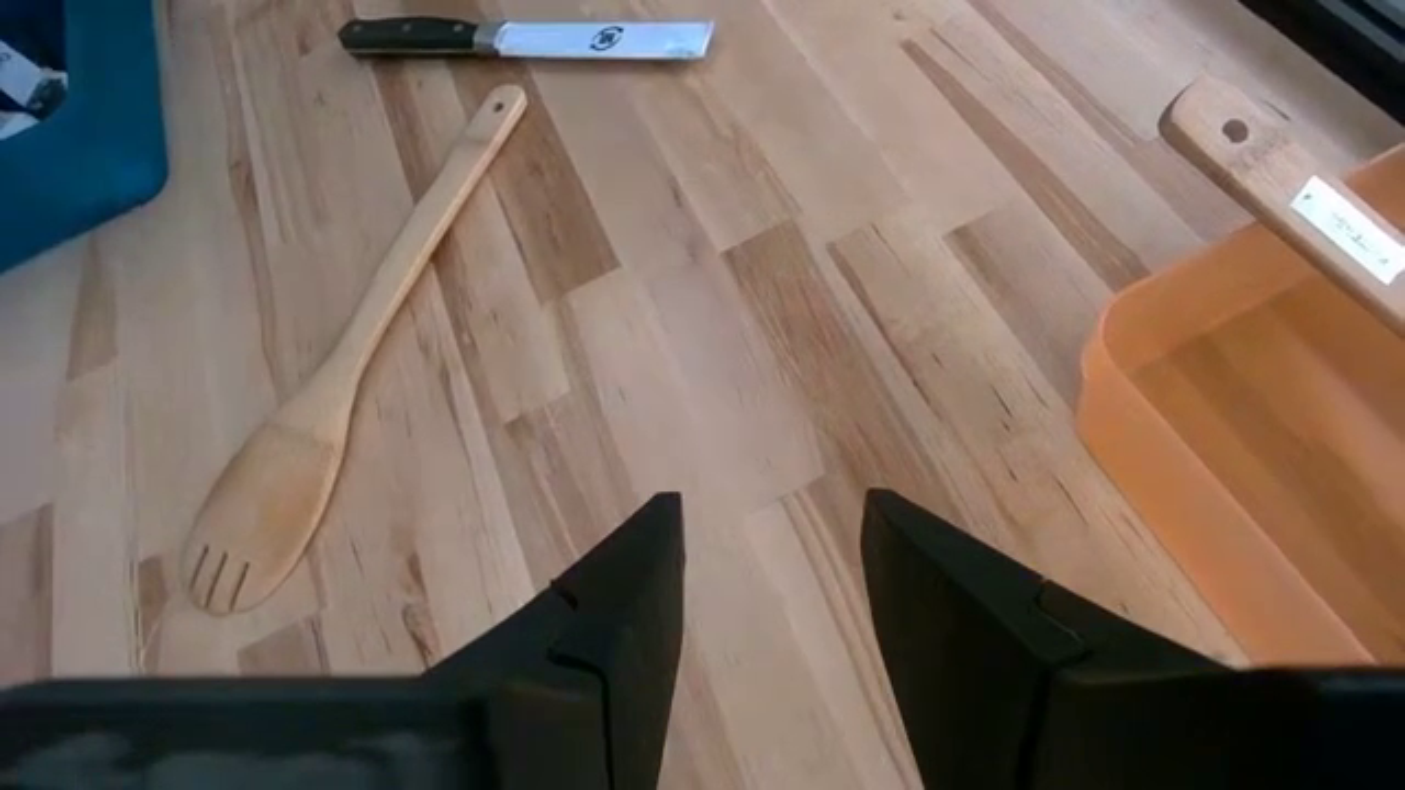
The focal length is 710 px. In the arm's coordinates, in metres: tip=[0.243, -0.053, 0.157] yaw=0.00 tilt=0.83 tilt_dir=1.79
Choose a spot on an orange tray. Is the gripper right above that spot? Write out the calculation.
Orange tray: at (1230, 418)
Spot straight below the gripper: (857, 641)
Gap right in the image: about 0.144 m
Gap up in the image: about 0.075 m
Image right, in the arm's axes = (cos(yaw), sin(yaw)) = (cos(0.00), sin(0.00)) = (1.000, 0.000)
Image up, in the arm's axes = (-sin(yaw), cos(yaw)) = (0.000, 1.000)
Move = gap right * image right + gap up * image up = 0.144 * (1.000, 0.000) + 0.075 * (0.000, 1.000) = (0.144, 0.075) m
New position = tip + move = (0.243, -0.053) + (0.144, 0.075) = (0.387, 0.022) m
Distance to move = sqrt(0.144^2 + 0.075^2) = 0.162 m
Lined up (within 0.02 m)? 0.162 >= 0.02, so no
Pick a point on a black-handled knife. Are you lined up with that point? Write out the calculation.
Black-handled knife: at (527, 36)
Spot straight below the gripper: (857, 641)
Gap right in the image: about -0.159 m
Gap up in the image: about 0.337 m
Image right, in the arm's axes = (cos(yaw), sin(yaw)) = (cos(0.00), sin(0.00)) = (1.000, 0.000)
Image up, in the arm's axes = (-sin(yaw), cos(yaw)) = (0.000, 1.000)
Move = gap right * image right + gap up * image up = -0.159 * (1.000, 0.000) + 0.337 * (0.000, 1.000) = (-0.159, 0.337) m
New position = tip + move = (0.243, -0.053) + (-0.159, 0.337) = (0.084, 0.284) m
Distance to move = sqrt((-0.159)^2 + 0.337^2) = 0.373 m
Lined up (within 0.02 m)? 0.373 >= 0.02, so no
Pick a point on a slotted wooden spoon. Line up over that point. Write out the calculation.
Slotted wooden spoon: at (352, 360)
Spot straight below the gripper: (857, 641)
Gap right in the image: about -0.231 m
Gap up in the image: about 0.135 m
Image right, in the arm's axes = (cos(yaw), sin(yaw)) = (cos(0.00), sin(0.00)) = (1.000, 0.000)
Image up, in the arm's axes = (-sin(yaw), cos(yaw)) = (0.000, 1.000)
Move = gap right * image right + gap up * image up = -0.231 * (1.000, 0.000) + 0.135 * (0.000, 1.000) = (-0.231, 0.135) m
New position = tip + move = (0.243, -0.053) + (-0.231, 0.135) = (0.012, 0.082) m
Distance to move = sqrt((-0.231)^2 + 0.135^2) = 0.268 m
Lined up before the move (within 0.02 m)? 0.268 >= 0.02, so no
